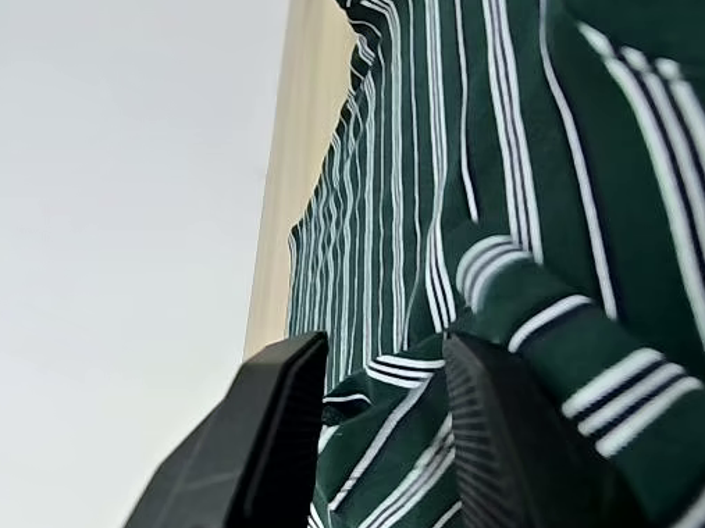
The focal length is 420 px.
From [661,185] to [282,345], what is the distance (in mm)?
77

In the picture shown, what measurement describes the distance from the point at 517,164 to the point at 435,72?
0.105 metres

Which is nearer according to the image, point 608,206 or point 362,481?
point 608,206

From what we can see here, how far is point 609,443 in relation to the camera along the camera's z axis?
62 mm

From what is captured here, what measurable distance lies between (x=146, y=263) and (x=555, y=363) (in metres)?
0.701

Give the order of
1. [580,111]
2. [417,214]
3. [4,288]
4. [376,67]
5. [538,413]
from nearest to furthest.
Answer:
[538,413], [580,111], [417,214], [376,67], [4,288]

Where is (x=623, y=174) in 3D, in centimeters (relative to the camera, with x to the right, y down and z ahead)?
(5.3, -1.8, 8.2)

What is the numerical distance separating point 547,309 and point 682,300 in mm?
22

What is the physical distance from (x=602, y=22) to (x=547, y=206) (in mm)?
38

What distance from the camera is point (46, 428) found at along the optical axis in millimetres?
587

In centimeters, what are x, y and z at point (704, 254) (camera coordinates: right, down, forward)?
(6.0, -0.2, 6.9)

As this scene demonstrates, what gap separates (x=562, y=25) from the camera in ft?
0.321

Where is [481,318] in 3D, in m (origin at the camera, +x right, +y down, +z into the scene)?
(0.030, 0.013, 0.096)

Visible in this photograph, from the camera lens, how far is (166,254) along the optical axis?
68.7 centimetres

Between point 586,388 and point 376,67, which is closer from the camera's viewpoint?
point 586,388

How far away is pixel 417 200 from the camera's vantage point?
0.196 metres

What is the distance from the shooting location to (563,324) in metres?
0.077

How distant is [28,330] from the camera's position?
0.614 m

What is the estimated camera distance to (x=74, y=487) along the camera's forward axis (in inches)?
22.60

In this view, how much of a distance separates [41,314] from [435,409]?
0.693 meters

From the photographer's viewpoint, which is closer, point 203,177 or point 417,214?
point 417,214

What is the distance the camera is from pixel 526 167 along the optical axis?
109 mm

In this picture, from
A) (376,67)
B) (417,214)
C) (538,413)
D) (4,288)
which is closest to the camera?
(538,413)
